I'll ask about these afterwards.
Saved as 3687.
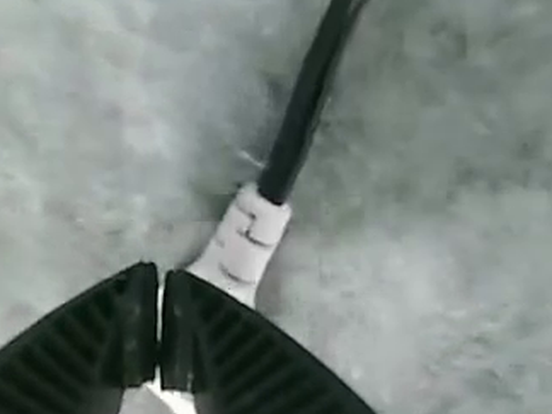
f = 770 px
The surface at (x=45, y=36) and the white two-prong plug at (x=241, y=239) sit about 4.8 cm from each other.
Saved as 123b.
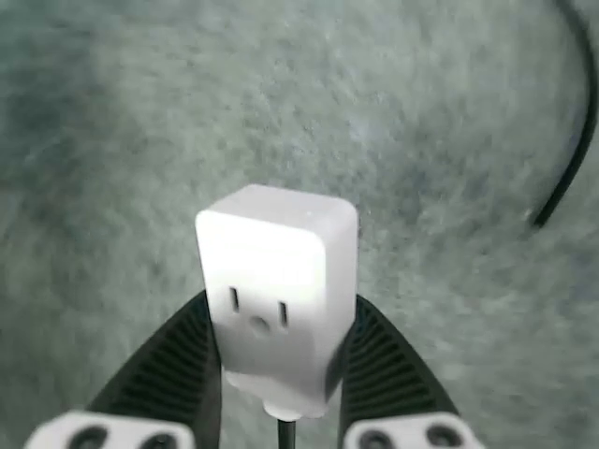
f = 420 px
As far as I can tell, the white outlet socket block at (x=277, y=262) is 9.3 cm from the camera.
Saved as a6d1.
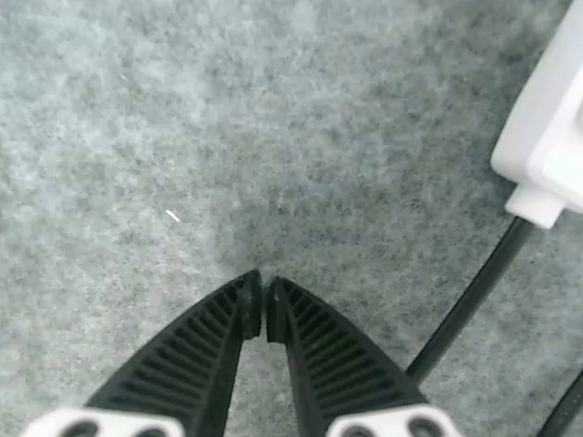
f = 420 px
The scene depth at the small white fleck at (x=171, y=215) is 11.4 cm.
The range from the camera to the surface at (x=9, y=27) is 10.6 cm.
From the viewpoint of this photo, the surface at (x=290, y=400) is 12.6 cm away.
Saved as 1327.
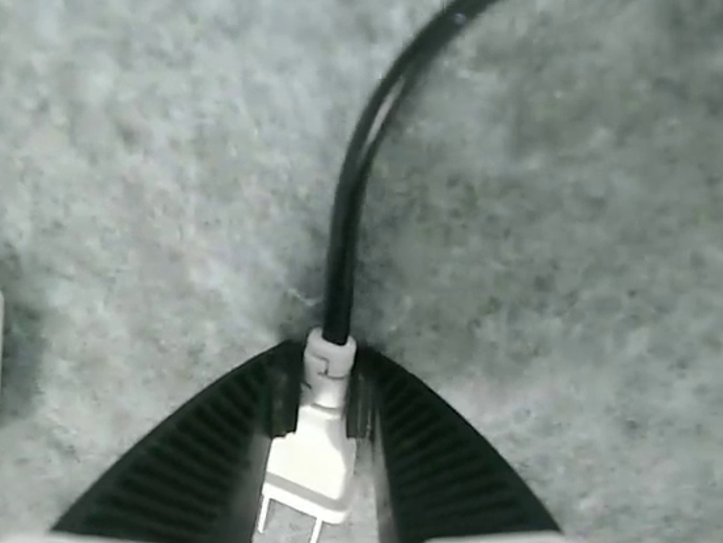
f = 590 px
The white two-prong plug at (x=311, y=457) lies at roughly 12.7 cm from the camera.
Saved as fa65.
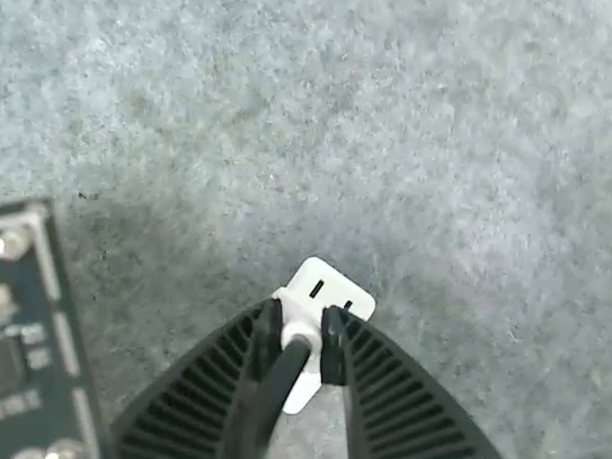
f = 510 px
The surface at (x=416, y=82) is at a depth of 19.6 cm.
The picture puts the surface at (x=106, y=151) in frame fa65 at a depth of 19.4 cm.
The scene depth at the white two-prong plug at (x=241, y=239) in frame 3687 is 13.5 cm.
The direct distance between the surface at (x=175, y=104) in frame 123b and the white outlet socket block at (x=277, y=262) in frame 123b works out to 12.8 cm.
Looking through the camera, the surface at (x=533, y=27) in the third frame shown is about 10.2 cm away.
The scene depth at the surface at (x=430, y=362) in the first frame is 15.7 cm.
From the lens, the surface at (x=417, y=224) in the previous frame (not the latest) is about 10.0 cm away.
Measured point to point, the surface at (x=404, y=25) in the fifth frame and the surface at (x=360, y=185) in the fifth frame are 6.4 cm apart.
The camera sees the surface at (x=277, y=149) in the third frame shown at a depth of 11.0 cm.
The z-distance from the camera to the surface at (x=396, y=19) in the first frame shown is 11.7 cm.
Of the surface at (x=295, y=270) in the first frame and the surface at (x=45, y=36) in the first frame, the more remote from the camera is the surface at (x=295, y=270) in the first frame.
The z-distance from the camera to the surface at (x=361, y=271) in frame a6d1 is 11.6 cm.
